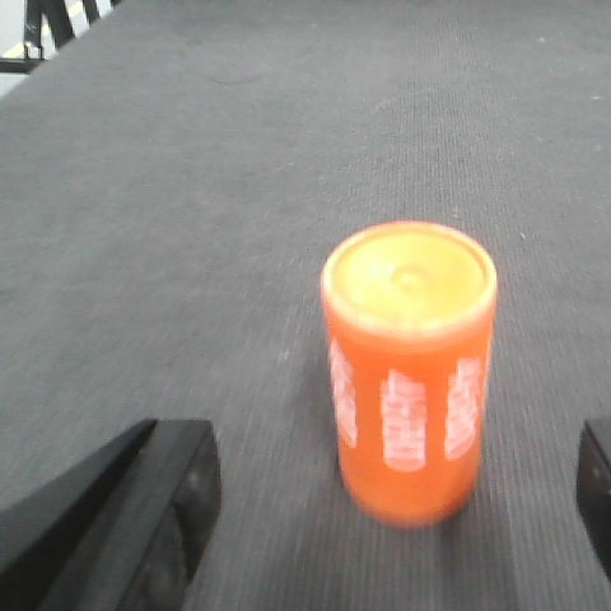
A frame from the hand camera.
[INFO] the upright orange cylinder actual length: 87 mm
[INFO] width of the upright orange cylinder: 41 mm
